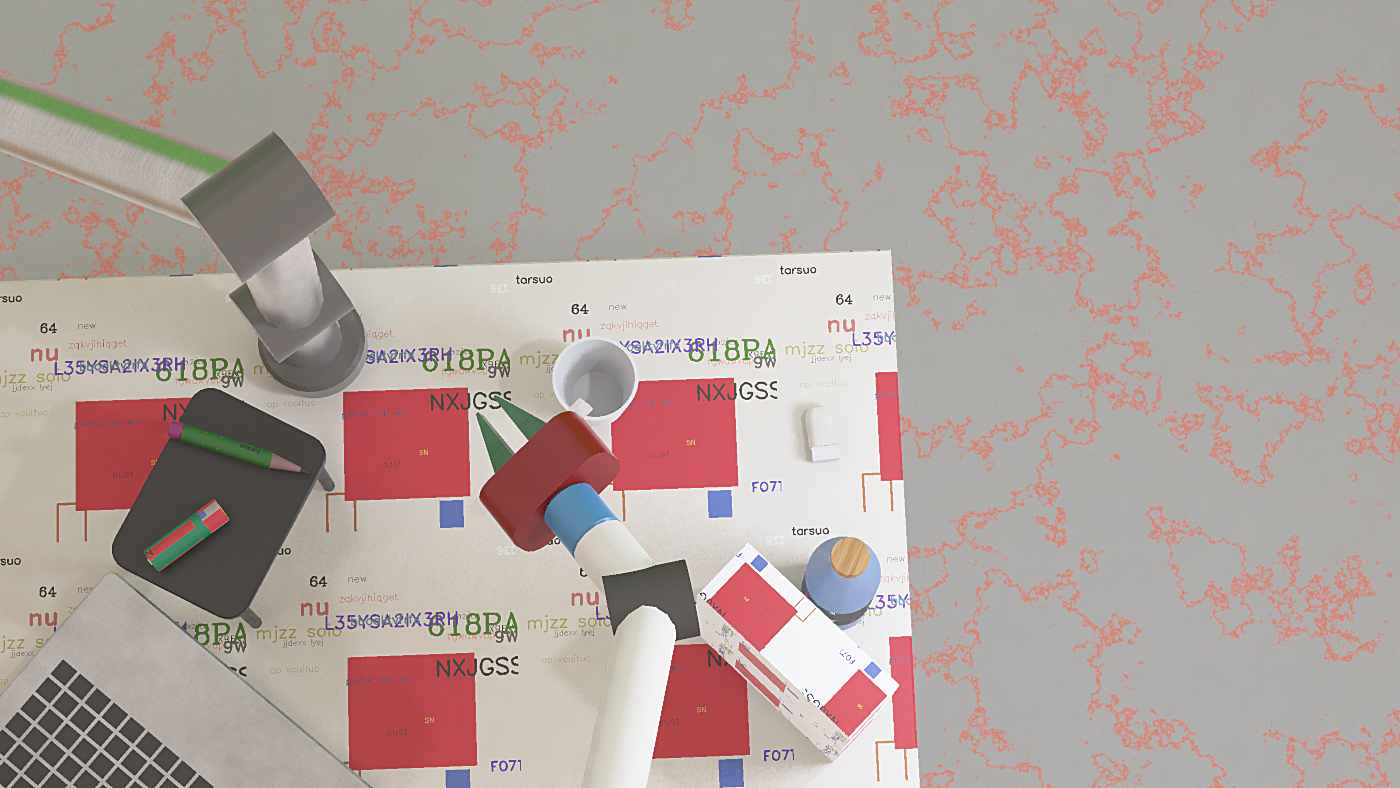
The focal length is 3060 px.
For the point at (1284, 185) and the marker at (230, 447), how much farther from the camera is the first? Round it. Don't use digits.
Answer:
ninety-three centimetres
Tell me the distance from the viewpoint to the point at (376, 760). Round it. Don't use digits.
Answer:
two hundred fifty-six centimetres
i need the depth for the bottle at (842, 580)
Round it. Don't use digits.
Answer:
two hundred forty centimetres
The battery at (186, 535) is how far from the bottle at (842, 580)? Round it. Don't use digits.
Answer:
fifty-two centimetres
Camera distance of the box at (791, 652)? Round it. Don't use digits.
Answer:
two hundred thirty-six centimetres
